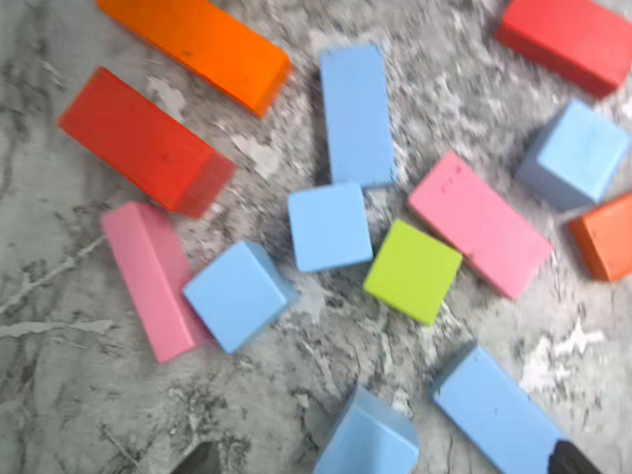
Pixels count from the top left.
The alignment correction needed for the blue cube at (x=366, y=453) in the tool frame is 4 millimetres to the left and 56 millimetres down.
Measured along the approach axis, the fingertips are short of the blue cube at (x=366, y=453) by 43 millimetres.
